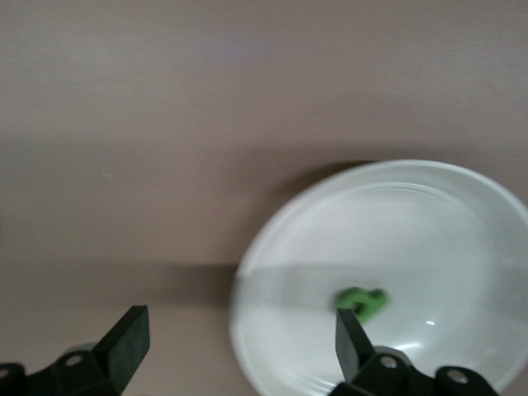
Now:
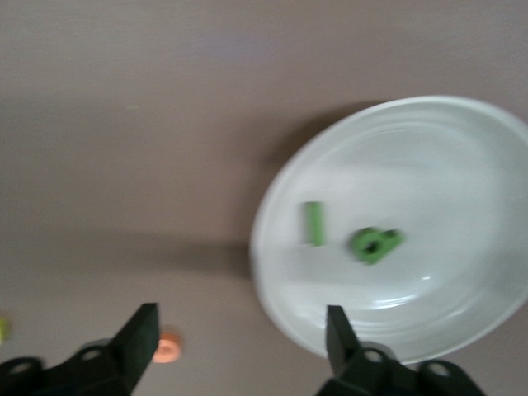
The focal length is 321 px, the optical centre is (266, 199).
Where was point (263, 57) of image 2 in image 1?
[241, 123]
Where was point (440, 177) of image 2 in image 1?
[424, 237]
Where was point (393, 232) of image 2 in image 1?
[380, 292]
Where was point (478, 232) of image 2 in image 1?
[467, 291]
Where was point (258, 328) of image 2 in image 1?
[242, 394]
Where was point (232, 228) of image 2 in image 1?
[213, 290]
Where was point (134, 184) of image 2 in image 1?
[112, 246]
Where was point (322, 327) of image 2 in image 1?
[308, 393]
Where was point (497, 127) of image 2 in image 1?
[475, 190]
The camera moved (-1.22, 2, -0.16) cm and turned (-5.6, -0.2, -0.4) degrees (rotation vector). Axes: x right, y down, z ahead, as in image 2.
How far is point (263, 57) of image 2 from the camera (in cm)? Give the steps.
Same point in image 1: (241, 123)
Lens distortion: small
Without the rotation = (241, 123) rotated by (5.6, 0.2, 0.4) degrees = (242, 89)
Parallax in y = 89 - 57 = 32 px
Pixels from centre = 89 - 199 = -110 px
Depth = (focal length * move down - pixels from centre * move ahead) / parallax = (321 * 2 - (-110) * (-0.16)) / 32 = (642 - 17.6) / 32 = 624.4 / 32 = 19.5 cm
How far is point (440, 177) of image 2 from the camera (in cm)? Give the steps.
Same point in image 1: (424, 237)
Lens distortion: small
Without the rotation = (424, 237) rotated by (5.6, 0.2, 0.4) degrees = (424, 207)
Parallax in y = 207 - 177 = 30 px
Pixels from centre = 207 - 199 = 8 px
Depth = (focal length * move down - pixels from centre * move ahead) / parallax = (321 * 2 - 8 * (-0.16)) / 30 = (642 - (-1.28)) / 30 = 643.28 / 30 = 21.4 cm
